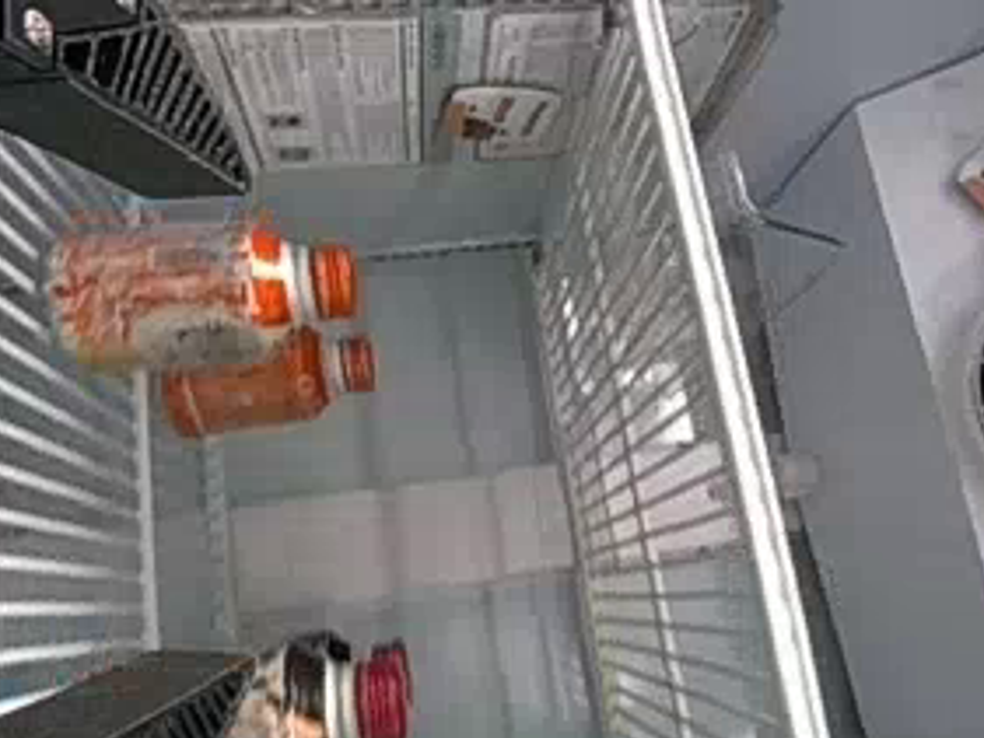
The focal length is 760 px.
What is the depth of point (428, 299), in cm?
66.5
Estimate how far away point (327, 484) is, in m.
0.62
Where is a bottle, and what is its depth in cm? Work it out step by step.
Pixel: (278, 393)
Edges: (173, 419), (371, 350)
Apparent size = √((371 − 173)² + (419 − 350)²) = 210 px
Physical size ≈ 12.8 cm
Depth = focal length × physical size / apparent size = 760 × 12.8 / 210 = 46.3 cm
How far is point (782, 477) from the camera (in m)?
0.60
